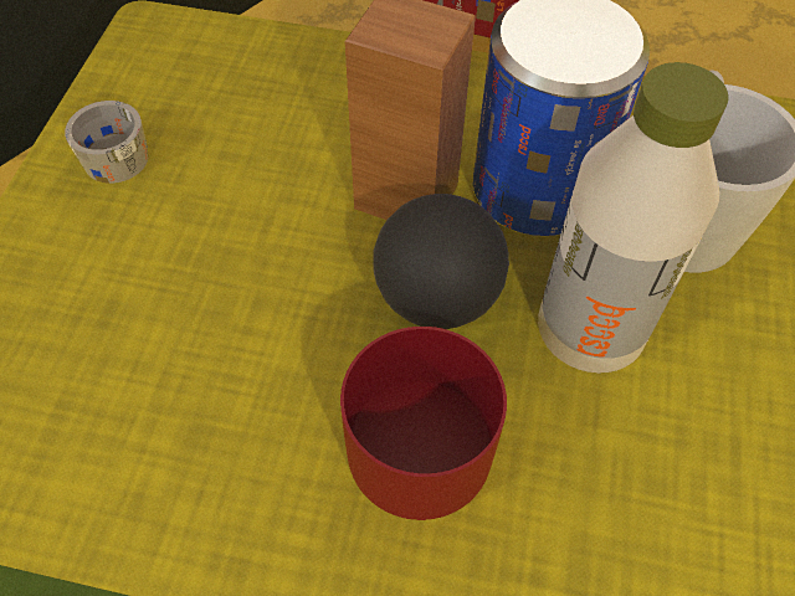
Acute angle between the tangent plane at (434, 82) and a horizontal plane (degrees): 90
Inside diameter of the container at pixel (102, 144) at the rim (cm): 3.5
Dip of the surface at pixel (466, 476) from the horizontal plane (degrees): 90
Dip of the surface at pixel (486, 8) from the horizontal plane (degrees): 90
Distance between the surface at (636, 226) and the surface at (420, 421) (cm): 13.9
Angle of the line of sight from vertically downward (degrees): 33
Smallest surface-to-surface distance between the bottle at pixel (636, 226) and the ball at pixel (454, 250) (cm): 2.0
